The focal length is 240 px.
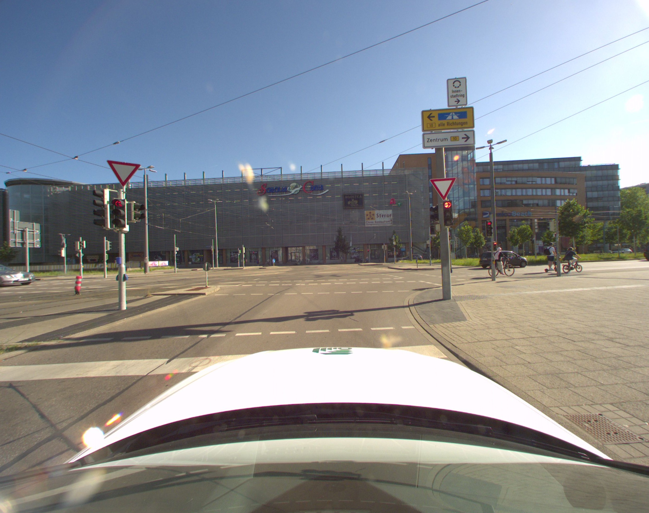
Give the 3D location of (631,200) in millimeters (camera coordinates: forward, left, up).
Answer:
(75653, -94361, 16809)

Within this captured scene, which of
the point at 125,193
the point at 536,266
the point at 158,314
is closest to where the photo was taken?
the point at 158,314

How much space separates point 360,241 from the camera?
62357 millimetres

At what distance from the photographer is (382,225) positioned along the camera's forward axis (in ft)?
203

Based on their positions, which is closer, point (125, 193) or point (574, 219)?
point (125, 193)

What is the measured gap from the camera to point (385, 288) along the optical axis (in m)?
11.0

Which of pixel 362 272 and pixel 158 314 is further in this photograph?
pixel 362 272

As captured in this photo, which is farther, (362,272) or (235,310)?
(362,272)

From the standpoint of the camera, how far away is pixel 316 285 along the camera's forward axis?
12489mm

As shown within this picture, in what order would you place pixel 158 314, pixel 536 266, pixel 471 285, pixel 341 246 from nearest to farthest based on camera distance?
pixel 158 314, pixel 471 285, pixel 536 266, pixel 341 246

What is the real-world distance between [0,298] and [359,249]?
2244 inches

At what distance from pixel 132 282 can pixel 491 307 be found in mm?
20554

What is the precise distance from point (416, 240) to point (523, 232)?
21.8 m

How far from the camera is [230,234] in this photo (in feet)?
211

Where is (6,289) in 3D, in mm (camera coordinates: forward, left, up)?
(14069, 18708, -1960)

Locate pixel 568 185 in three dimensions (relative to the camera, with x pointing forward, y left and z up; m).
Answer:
(68.87, -67.91, 19.55)

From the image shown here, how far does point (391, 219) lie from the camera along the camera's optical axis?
6198 cm

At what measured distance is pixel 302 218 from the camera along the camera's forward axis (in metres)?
63.3

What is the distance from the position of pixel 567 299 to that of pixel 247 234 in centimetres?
6396

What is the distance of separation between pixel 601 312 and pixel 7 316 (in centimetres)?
1465

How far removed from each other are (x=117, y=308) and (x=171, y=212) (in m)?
72.5

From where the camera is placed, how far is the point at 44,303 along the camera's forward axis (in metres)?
8.55

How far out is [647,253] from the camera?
81.3 ft
